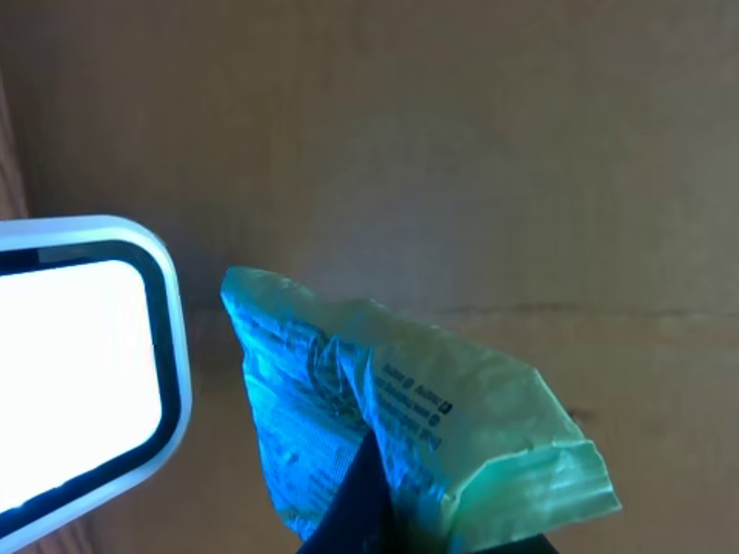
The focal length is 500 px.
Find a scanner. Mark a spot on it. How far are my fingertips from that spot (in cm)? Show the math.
Where the fingertips would meet: at (444, 458), depth: about 9.5 cm
Scanner: at (51, 370), depth: about 13.5 cm
Forward = object depth - fingertip depth = 13.5 - 9.5 = 4.0 cm
Right of the fingertips: about -10.7 cm
Down from the fingertips: about -0.9 cm
Straight-line distance = sqrt(forward^2 + right^2 + down^2) = sqrt(4.0^2 + (-10.7)^2 + (-0.9)^2) = 11.5 cm
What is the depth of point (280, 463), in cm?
12.3
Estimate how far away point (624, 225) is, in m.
0.187
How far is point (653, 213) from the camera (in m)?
0.185
